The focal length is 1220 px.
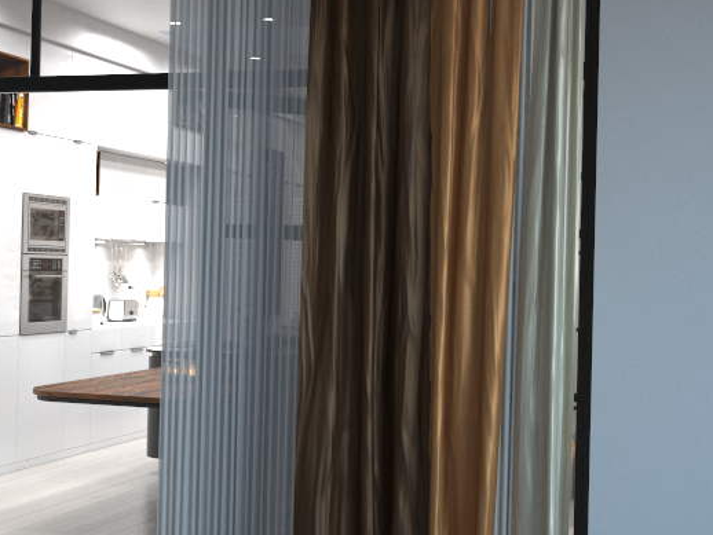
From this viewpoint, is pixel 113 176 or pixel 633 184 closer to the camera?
pixel 633 184

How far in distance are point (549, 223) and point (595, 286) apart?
232 millimetres

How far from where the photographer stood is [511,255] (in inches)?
142

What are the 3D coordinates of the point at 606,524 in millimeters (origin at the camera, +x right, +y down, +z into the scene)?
(732, 754, 3561)

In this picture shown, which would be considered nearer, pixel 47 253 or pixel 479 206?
pixel 479 206

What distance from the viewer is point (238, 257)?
12.7ft

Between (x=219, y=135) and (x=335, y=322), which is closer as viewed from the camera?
(x=335, y=322)

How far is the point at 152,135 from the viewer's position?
34.2 ft

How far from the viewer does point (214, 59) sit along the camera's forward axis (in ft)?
12.9

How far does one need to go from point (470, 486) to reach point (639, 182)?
1.02m

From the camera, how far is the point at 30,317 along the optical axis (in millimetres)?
8626

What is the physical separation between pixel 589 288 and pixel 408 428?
0.73m

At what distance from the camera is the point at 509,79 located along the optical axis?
3.56m

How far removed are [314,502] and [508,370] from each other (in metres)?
0.69

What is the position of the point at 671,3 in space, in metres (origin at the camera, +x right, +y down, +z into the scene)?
(0.91, -0.77, 3.51)

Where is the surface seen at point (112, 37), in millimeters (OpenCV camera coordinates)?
(-862, -812, 4329)

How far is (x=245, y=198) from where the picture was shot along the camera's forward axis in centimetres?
387

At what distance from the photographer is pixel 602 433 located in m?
3.57

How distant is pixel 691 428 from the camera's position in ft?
11.4

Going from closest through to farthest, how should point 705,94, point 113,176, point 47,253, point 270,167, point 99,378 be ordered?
point 705,94 < point 270,167 < point 99,378 < point 47,253 < point 113,176

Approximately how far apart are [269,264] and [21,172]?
206 inches

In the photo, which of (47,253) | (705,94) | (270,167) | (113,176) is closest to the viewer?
(705,94)

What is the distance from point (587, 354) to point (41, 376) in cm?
596
